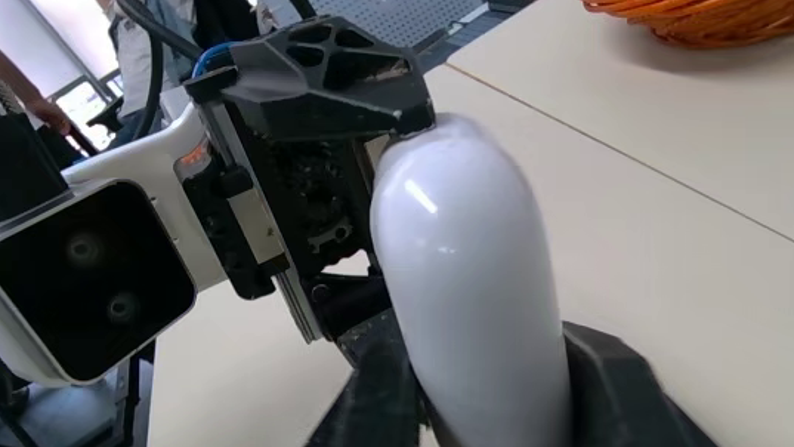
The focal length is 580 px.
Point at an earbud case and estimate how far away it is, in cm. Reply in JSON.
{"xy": [467, 299], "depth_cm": 6.9}
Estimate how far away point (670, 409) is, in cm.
6.7
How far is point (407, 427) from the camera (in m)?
0.066
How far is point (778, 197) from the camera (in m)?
0.301
